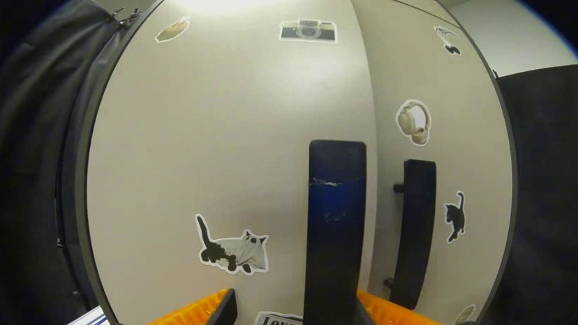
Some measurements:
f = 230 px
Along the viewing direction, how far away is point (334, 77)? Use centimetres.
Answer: around 16 centimetres
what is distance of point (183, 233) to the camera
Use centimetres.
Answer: around 14 centimetres
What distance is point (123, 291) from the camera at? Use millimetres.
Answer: around 131 millimetres
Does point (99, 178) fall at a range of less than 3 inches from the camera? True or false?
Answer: false
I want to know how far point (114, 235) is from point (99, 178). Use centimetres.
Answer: around 6 centimetres
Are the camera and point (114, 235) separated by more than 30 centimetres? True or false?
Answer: false
